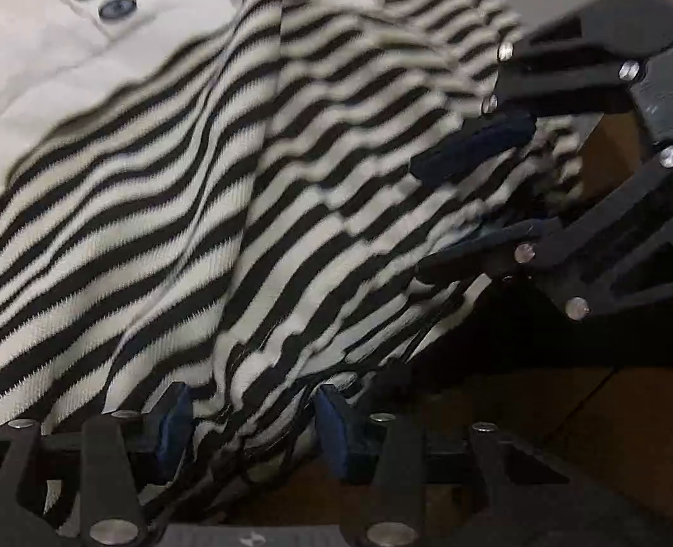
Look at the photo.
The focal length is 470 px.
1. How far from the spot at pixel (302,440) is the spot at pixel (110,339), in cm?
7.2 cm
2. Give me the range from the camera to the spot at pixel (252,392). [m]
0.147 m
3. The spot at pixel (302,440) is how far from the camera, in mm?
153 mm
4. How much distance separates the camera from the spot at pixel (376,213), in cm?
18.2 cm
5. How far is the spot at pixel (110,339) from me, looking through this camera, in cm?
13.5 cm
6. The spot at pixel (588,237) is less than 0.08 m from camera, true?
no
